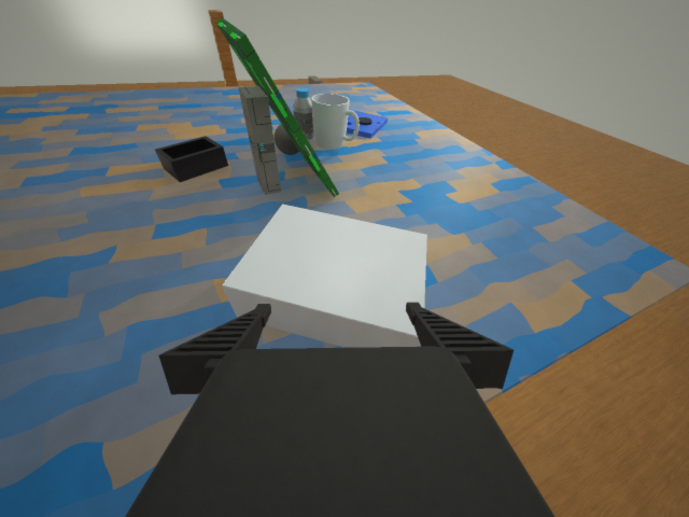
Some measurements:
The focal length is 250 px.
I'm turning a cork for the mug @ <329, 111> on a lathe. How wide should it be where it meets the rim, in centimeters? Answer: 8.1
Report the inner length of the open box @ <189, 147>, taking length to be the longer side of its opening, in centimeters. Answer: 8.5
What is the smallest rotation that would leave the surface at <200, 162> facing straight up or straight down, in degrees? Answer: 90
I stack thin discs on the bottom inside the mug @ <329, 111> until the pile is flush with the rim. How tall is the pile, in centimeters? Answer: 9.7
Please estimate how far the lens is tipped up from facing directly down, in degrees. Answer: 43
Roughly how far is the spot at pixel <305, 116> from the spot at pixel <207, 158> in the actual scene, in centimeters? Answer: 25.7
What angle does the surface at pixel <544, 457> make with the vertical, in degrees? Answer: 90
